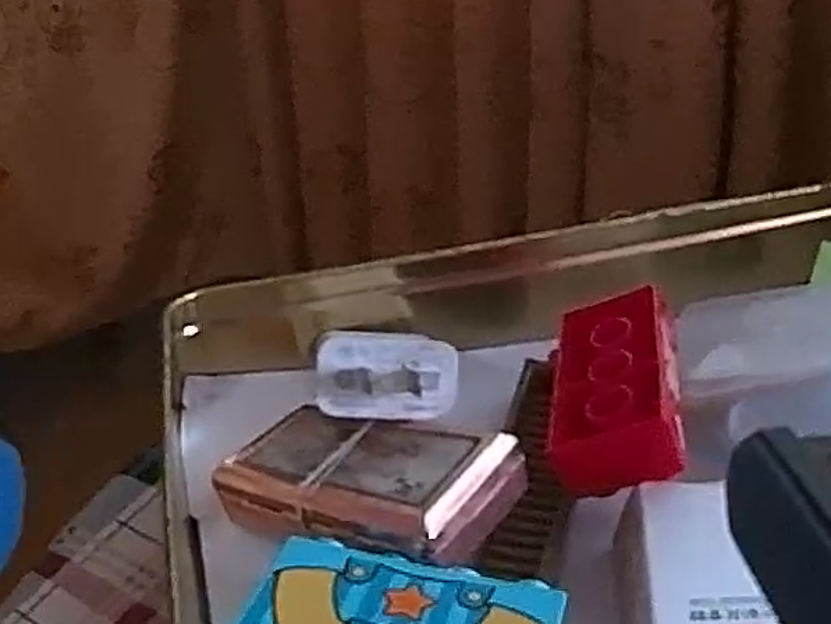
[request] If someone pokes the left side of the red brick @ column 620, row 390 from the camera's perspective, does it slide farther or closer with respect to the pink card pack? Return JSON.
[reply] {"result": "farther"}
[request] Which direction, left or right in the image, do you nudge the pink card pack to move it farther from the red brick @ column 620, row 390? Return JSON.
[reply] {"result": "left"}
[request] In top-left-origin pixel coordinates, is the y of the pink card pack minus the y of the white plug positive or negative? Return JSON.
[reply] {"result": "positive"}
